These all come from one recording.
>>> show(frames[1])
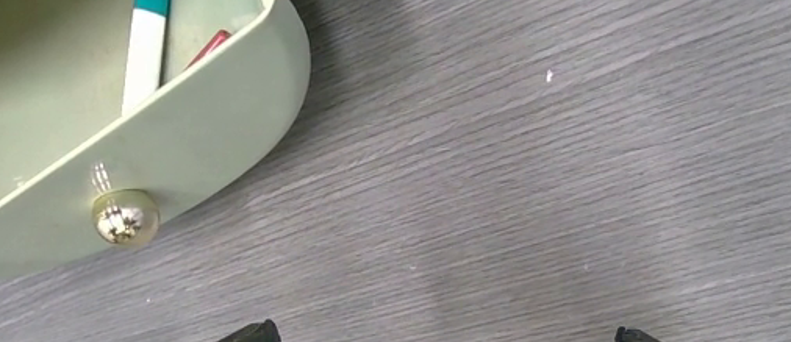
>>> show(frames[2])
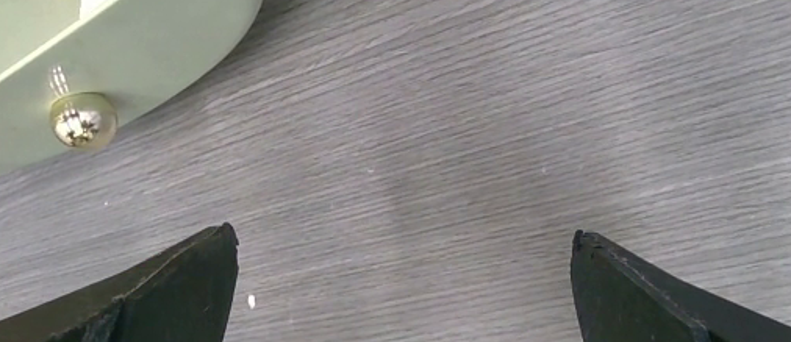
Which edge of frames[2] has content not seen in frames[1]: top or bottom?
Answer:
bottom
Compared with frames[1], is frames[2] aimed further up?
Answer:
no
